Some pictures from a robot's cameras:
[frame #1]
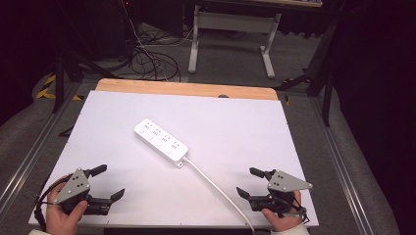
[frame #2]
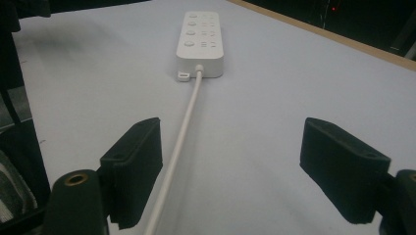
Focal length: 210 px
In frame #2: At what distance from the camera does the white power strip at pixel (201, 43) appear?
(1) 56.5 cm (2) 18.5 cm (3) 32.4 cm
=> (3) 32.4 cm
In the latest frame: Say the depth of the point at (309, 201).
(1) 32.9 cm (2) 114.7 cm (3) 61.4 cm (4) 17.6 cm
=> (4) 17.6 cm
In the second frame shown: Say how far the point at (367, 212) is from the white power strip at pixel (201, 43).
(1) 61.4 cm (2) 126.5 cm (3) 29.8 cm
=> (3) 29.8 cm
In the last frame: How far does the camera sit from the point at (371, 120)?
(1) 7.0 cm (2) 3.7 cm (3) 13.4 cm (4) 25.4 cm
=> (4) 25.4 cm
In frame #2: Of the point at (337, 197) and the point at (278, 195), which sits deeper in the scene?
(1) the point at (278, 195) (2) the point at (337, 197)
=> (1) the point at (278, 195)
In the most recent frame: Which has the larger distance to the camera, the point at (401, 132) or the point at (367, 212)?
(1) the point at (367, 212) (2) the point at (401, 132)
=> (2) the point at (401, 132)
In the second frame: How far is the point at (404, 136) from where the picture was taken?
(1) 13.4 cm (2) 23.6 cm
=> (2) 23.6 cm
